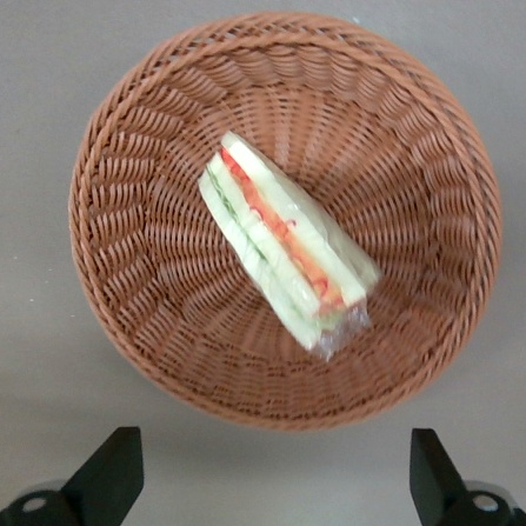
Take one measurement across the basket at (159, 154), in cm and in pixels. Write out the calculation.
Physical span ~ 28.4 cm
Edges: (70, 221), (500, 221)
Span in the image = 500 - 70 = 430 px
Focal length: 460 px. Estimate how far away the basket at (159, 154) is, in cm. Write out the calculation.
Distance = focal length * physical span / span in the image = 460 * 28.4 / 430 = 30.4 cm
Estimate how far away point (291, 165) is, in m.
0.325
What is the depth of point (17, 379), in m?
0.424
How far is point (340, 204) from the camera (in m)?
0.333
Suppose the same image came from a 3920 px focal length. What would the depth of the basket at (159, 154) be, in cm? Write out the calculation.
Distance = focal length * physical span / span in the image = 3920 * 28.4 / 430 = 258.9 cm
